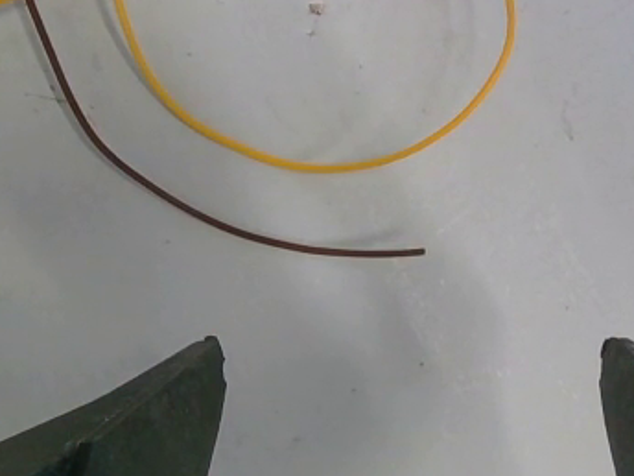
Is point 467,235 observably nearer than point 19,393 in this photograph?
No

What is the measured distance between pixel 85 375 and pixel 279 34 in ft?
0.330

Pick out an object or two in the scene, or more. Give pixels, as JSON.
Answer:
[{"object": "yellow cable", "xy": [375, 159]}, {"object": "dark red wire", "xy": [150, 183]}]

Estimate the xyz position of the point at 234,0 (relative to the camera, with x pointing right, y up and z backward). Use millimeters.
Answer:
(-21, 62, -197)

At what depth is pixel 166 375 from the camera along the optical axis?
0.419 feet

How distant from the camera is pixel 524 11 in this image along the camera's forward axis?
0.210 metres

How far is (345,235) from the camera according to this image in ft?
0.647

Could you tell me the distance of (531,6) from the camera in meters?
0.211

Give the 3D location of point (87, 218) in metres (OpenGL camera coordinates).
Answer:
(-0.056, 0.004, -0.187)

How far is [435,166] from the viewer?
0.203 metres

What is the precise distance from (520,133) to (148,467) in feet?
0.472

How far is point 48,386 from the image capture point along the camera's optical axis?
0.183m

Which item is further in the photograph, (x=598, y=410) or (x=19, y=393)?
(x=598, y=410)

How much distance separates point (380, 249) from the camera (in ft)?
0.650

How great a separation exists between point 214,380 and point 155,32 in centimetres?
9.5

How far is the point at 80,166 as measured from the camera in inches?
7.38

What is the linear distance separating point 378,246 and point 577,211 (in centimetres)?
6.3
